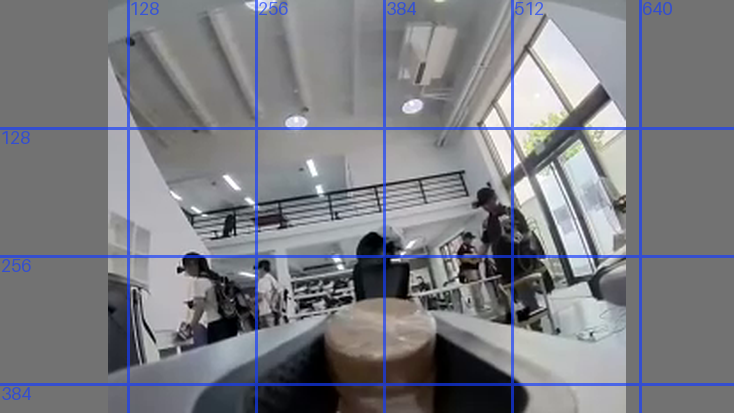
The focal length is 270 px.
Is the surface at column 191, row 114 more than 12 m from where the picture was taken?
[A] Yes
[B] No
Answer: B
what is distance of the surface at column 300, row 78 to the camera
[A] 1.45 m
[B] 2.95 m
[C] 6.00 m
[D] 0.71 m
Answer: C
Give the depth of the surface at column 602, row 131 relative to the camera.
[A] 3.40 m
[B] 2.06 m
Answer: A
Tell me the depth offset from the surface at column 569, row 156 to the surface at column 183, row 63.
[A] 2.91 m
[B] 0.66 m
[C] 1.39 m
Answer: B
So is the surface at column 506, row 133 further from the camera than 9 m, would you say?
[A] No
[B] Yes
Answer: A
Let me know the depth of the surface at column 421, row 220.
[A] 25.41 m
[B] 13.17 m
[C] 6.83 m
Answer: C
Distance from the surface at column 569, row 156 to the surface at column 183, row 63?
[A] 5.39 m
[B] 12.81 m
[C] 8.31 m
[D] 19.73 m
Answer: C
